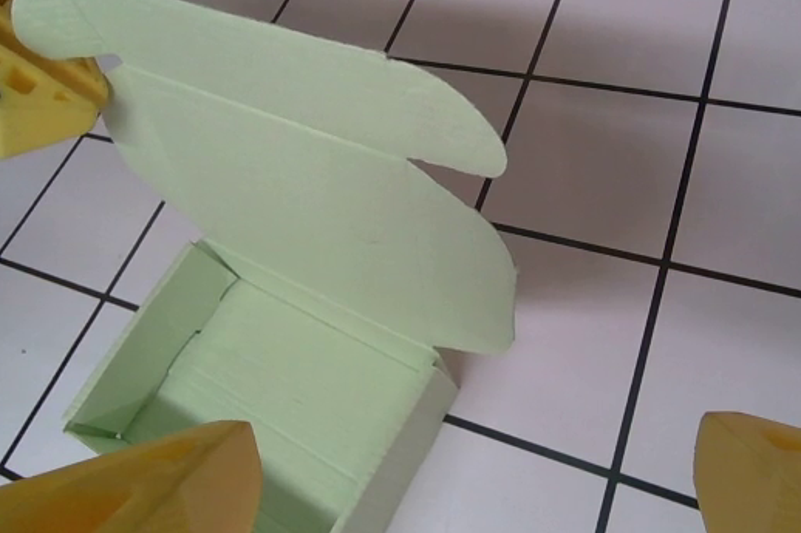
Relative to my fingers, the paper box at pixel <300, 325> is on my left.
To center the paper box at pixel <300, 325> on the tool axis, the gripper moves 9 centimeters left and 12 centimeters down.
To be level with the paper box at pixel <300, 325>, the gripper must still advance 20 centimeters.
